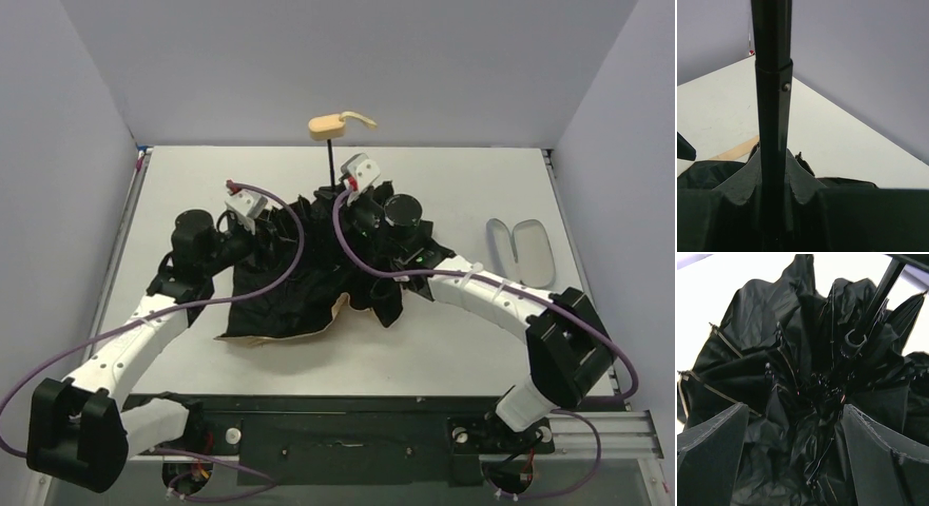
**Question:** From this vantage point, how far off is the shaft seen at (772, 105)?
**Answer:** around 6.3 cm

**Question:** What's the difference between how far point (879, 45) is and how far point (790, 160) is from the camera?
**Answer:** around 37.7 cm

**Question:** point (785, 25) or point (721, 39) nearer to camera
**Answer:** point (785, 25)

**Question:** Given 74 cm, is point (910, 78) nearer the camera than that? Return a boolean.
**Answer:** true

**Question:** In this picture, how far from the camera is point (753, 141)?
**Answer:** around 50.4 cm

